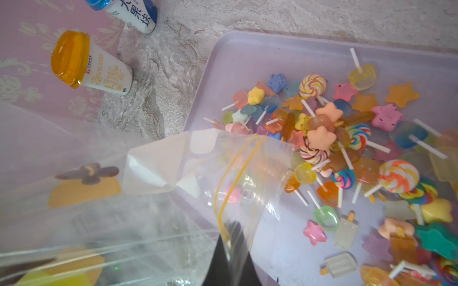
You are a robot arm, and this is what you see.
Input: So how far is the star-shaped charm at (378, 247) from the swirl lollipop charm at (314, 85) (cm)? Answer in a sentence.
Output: The swirl lollipop charm at (314, 85) lies at a distance from the star-shaped charm at (378, 247) of about 15.8 cm.
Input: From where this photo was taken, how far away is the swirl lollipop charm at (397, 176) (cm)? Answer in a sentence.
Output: The depth of the swirl lollipop charm at (397, 176) is 13.4 cm.
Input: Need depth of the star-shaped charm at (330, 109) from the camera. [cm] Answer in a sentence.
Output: The z-distance from the camera to the star-shaped charm at (330, 109) is 16.0 cm.
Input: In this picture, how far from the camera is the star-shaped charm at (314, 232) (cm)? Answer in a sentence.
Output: The camera sees the star-shaped charm at (314, 232) at a depth of 17.6 cm.
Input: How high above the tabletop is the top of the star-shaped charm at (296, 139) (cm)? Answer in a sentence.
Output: Measured up from the tabletop, the highest point of the star-shaped charm at (296, 139) is at 2.0 cm.
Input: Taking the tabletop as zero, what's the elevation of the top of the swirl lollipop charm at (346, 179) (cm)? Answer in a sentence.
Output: Measured up from the tabletop, the highest point of the swirl lollipop charm at (346, 179) is at 2.2 cm.
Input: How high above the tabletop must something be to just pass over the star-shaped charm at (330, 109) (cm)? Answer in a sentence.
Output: Measured up from the tabletop, the highest point of the star-shaped charm at (330, 109) is at 2.5 cm.
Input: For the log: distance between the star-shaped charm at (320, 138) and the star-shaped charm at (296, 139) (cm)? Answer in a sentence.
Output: The distance separating the star-shaped charm at (320, 138) and the star-shaped charm at (296, 139) is roughly 2.7 cm.
